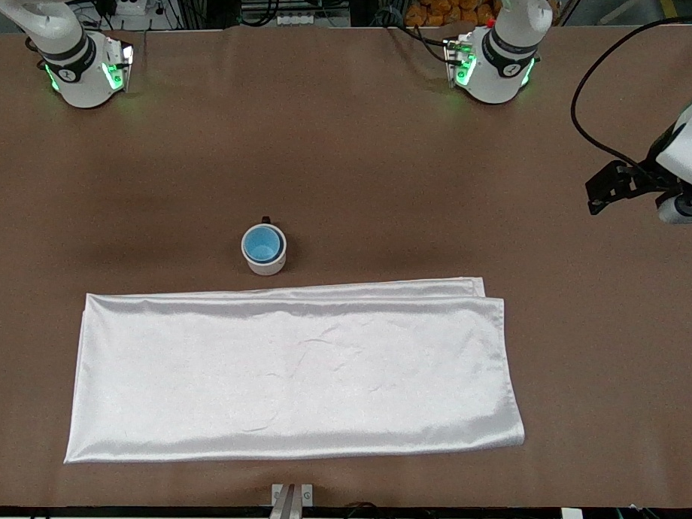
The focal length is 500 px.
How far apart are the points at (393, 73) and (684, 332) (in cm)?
89.4
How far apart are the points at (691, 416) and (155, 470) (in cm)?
107.6
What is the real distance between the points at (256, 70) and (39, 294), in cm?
77.1
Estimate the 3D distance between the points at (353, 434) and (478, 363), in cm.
30.0
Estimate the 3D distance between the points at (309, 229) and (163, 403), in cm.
49.4
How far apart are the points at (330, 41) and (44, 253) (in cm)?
90.2
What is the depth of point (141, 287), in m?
1.115
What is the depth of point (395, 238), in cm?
114.0
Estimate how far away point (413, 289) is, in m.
1.076
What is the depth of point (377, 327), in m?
1.062
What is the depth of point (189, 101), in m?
1.281
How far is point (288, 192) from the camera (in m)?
1.184
